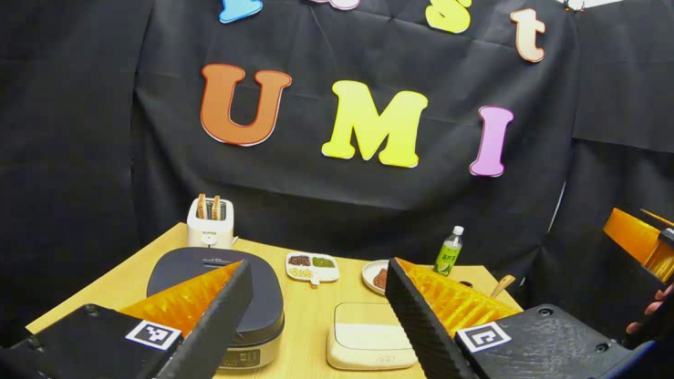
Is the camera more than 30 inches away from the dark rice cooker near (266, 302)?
No
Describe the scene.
A light wooden table holds a white toaster, a dark rounded appliance, a white box-like item, small dishes of food and a green bottle. Behind it hangs a black cloth with large colourful letters. Black gripper parts with orange pads and square markers fill the lower foreground.
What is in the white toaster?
Slices of bread are in the white toaster.
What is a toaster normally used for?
It is used for browning slices of bread with heat.
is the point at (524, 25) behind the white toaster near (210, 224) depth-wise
Yes
